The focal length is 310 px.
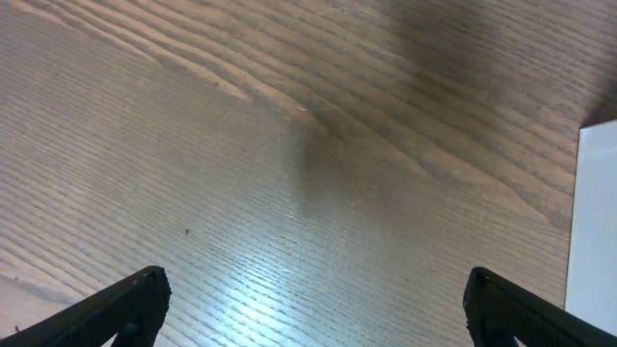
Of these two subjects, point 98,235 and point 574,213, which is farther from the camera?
point 98,235

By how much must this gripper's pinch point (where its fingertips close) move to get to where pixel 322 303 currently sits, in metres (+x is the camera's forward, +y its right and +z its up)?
(0.121, 0.009, -0.055)

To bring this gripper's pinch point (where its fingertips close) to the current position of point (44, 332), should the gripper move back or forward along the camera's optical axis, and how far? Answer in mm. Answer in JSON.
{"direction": "back", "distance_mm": 36}

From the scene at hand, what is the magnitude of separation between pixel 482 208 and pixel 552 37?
129 mm

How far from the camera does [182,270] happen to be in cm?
22.4

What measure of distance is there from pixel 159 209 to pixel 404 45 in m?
0.212

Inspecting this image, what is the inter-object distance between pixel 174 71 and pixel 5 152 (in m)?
0.146

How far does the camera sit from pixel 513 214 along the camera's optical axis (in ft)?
0.690

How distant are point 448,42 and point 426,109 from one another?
0.165ft

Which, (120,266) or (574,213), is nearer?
(574,213)

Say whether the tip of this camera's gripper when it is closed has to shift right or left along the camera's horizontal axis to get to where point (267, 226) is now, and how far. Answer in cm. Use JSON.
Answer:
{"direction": "left", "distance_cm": 3.0}

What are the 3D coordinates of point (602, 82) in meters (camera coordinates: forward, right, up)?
(0.211, 0.198, 0.062)

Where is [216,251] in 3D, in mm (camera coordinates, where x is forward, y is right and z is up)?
(223, -68, -55)

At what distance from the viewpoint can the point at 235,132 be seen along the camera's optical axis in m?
0.227

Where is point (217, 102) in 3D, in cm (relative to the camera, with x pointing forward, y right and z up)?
(22.9, -6.9, 5.2)

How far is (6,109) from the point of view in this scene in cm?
24.0

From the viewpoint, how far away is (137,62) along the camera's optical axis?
23.5 centimetres

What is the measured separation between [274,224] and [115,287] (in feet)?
0.478

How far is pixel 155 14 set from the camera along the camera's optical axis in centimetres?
23.6

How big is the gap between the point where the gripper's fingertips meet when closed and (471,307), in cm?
5.0

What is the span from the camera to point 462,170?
0.214m

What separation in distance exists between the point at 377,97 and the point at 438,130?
0.048m

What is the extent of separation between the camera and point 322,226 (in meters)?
0.219

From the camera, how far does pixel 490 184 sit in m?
0.212
